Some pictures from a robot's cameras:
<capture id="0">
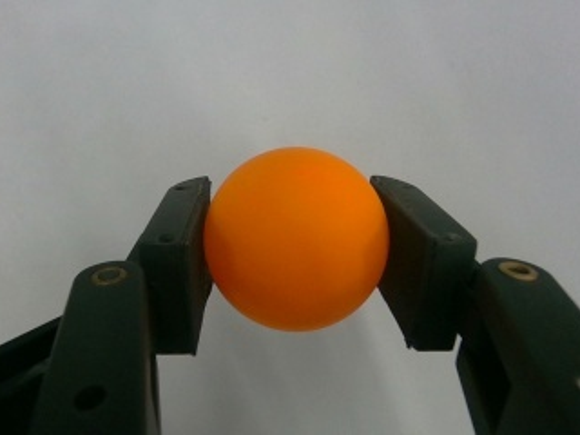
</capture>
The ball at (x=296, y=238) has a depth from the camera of 83 mm.
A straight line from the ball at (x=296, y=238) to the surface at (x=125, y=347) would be 40 mm long.
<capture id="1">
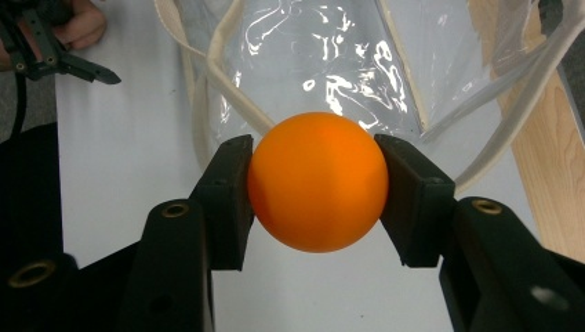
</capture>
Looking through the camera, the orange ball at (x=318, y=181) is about 83 mm away.
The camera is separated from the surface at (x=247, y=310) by 300 mm.
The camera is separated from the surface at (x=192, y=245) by 61 mm.
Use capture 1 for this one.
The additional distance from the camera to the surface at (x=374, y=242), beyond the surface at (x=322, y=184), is 230 mm.
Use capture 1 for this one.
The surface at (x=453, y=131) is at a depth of 333 mm.
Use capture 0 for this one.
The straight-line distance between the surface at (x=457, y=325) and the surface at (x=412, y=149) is 93 mm.
